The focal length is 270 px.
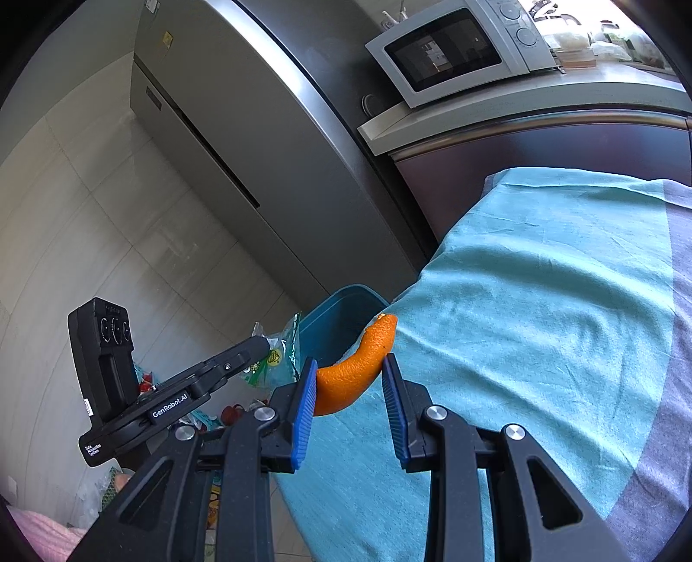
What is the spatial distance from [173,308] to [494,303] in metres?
1.364

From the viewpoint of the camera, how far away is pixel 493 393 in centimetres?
13.4

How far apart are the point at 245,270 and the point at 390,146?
3.488 feet

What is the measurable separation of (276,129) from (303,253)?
519mm

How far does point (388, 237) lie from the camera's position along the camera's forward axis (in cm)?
66.8

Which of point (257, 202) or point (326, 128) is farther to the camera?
point (257, 202)

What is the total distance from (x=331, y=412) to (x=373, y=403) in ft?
0.224

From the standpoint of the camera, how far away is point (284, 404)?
8.5 cm

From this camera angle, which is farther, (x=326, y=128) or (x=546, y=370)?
(x=326, y=128)

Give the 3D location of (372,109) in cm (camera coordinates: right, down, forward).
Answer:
(6.4, -50.7, 57.5)

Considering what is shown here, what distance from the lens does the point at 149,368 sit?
3.384ft

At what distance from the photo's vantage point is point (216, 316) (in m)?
1.273

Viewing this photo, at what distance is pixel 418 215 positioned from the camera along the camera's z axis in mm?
704

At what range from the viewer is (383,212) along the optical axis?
24.76 inches

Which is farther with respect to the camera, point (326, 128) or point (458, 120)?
point (326, 128)

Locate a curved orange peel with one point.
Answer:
(357, 370)

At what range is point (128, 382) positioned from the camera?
0.496 feet

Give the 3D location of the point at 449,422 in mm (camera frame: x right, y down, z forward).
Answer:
(30, 37, 69)
